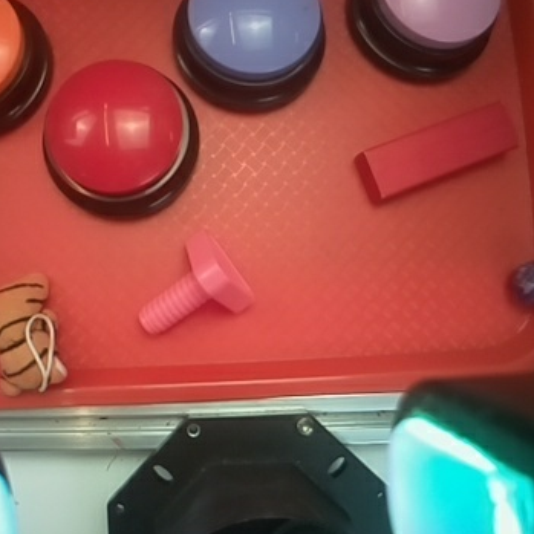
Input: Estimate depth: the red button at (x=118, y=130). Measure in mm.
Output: Close to 258mm.
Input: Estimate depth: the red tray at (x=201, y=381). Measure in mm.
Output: Close to 280mm.
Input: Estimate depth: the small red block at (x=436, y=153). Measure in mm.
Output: Close to 280mm.
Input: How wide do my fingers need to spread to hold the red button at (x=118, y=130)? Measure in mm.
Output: It measures about 79mm.
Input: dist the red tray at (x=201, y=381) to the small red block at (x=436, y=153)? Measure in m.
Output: Around 0.184m, point to point.
